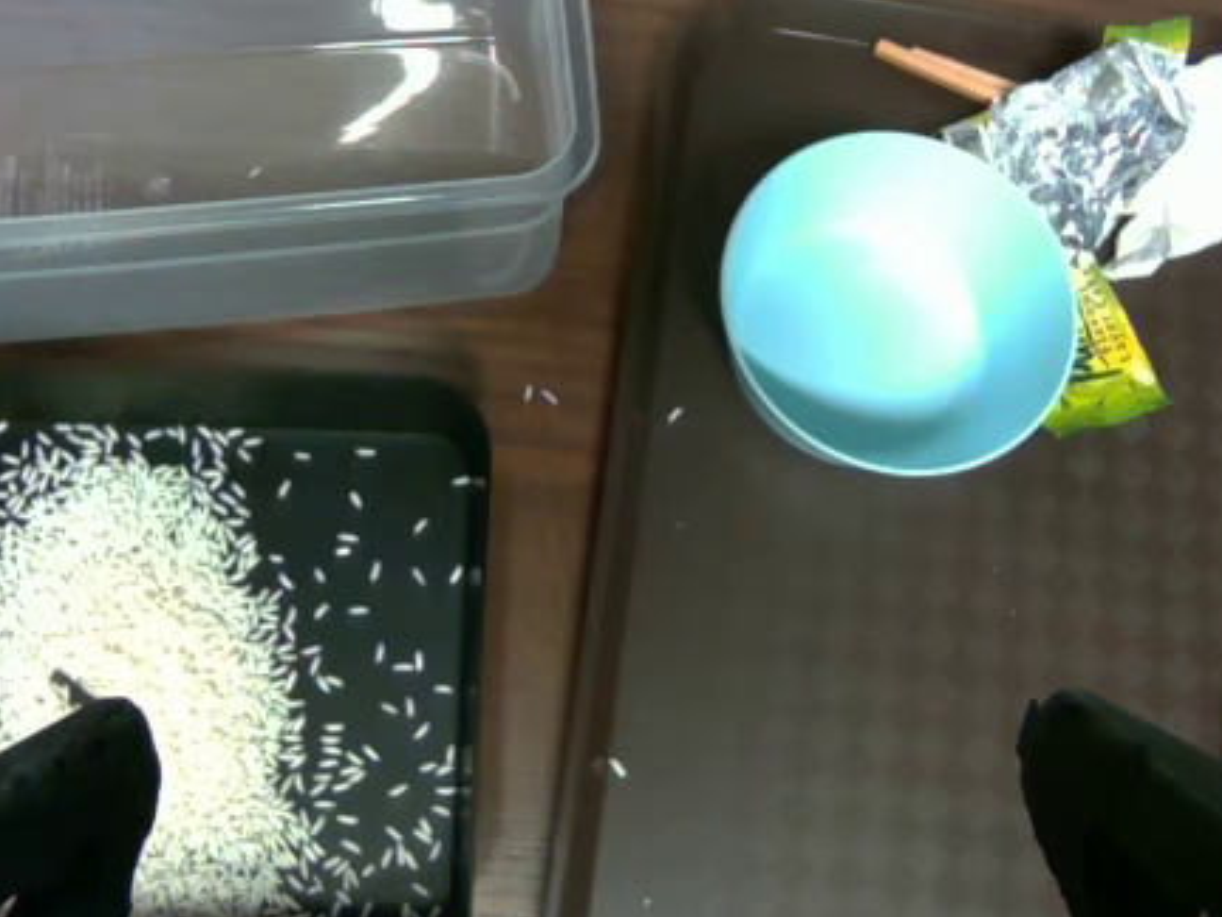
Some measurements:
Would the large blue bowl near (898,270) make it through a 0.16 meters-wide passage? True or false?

True

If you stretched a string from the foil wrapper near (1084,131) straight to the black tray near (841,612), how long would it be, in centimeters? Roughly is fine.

19 centimeters

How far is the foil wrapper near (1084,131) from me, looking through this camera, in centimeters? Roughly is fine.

33 centimeters

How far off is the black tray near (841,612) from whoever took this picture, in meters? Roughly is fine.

0.32 meters

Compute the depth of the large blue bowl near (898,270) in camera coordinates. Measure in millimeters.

347 millimeters

